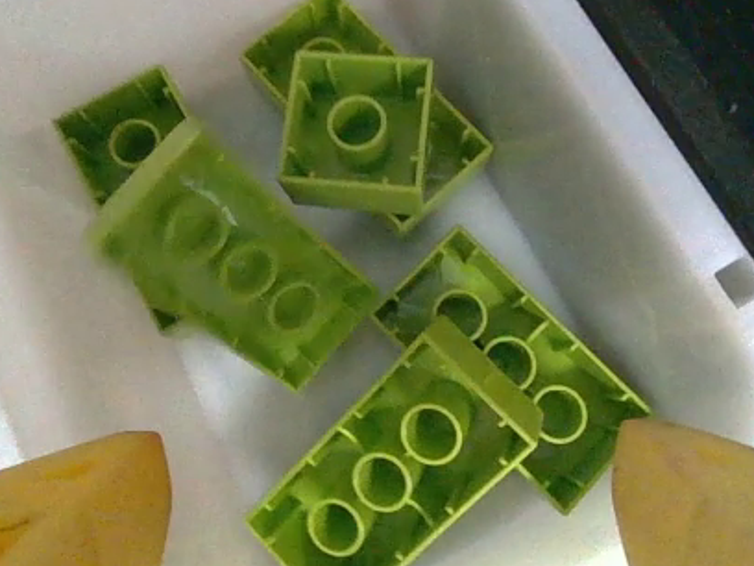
Q: If this photo were rotated 90 degrees counterclockwise, would the small lime green lego located at 442,428 be below or above the green brick located at 217,254?
(1) above
(2) below
A: (1)
Q: In a top-to-bottom list of what's in the photo, would the small lime green lego located at 442,428 be placed after the green brick located at 217,254?
(1) no
(2) yes
A: (2)
Q: Reading the image line by line, starting at the top like a page of text, which of the small lime green lego located at 442,428 or the green brick located at 217,254 comes earlier?
(1) the green brick
(2) the small lime green lego
A: (1)
Q: If you stood in front of the camera looking at it, would the green brick located at 217,254 be on your left?
(1) no
(2) yes
A: (1)
